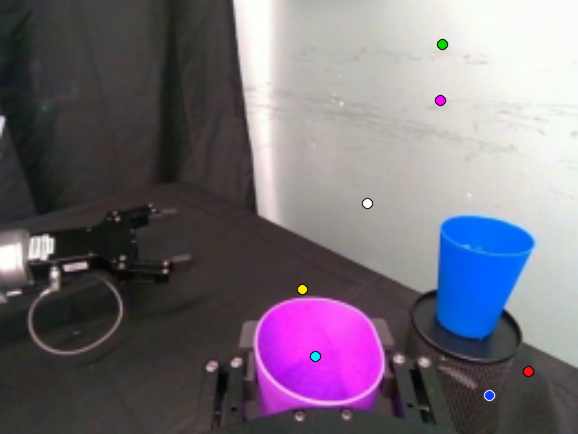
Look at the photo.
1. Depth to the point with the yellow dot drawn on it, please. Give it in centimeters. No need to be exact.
Estimated at 49 centimeters.
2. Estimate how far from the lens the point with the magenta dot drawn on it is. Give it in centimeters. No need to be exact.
Roughly 67 centimeters.
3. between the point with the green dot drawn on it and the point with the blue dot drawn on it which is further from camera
The point with the green dot drawn on it lies farther out.
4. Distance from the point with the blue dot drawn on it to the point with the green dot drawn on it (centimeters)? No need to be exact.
Best guess: 59 centimeters.
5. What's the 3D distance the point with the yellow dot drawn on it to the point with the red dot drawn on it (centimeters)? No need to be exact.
Looks like 27 centimeters.
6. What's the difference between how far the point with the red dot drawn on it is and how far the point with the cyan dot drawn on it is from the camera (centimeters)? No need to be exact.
My estimate is 20 centimeters.
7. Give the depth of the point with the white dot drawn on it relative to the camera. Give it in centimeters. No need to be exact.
About 87 centimeters from the camera.
